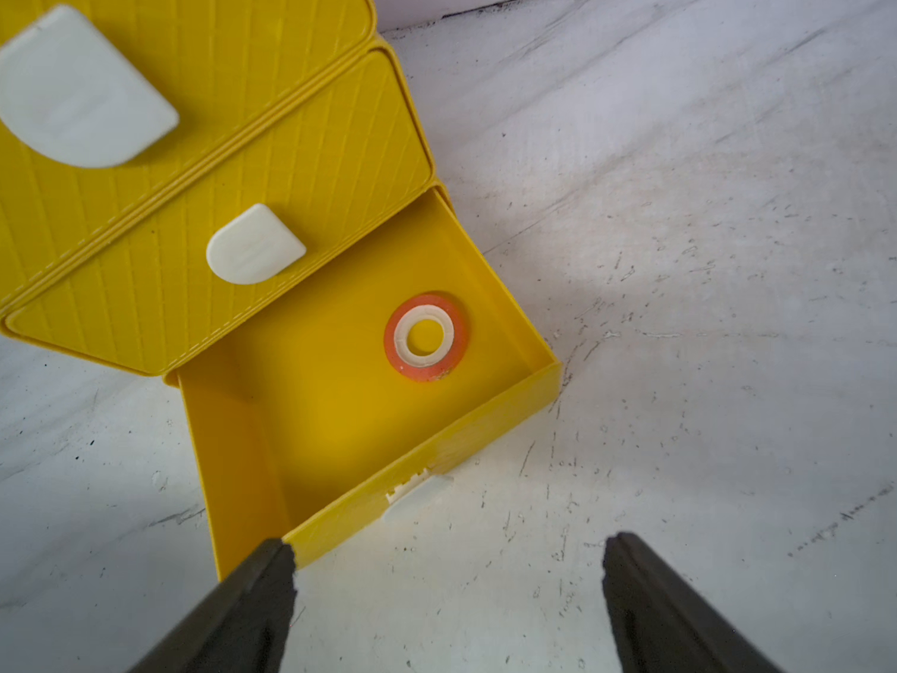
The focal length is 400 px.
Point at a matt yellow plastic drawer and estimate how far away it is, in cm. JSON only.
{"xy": [338, 164], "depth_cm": 18.0}
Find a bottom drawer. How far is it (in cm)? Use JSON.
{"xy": [314, 427], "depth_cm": 26.5}
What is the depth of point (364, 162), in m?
0.186
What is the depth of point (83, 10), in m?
0.105
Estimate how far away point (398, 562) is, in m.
0.225
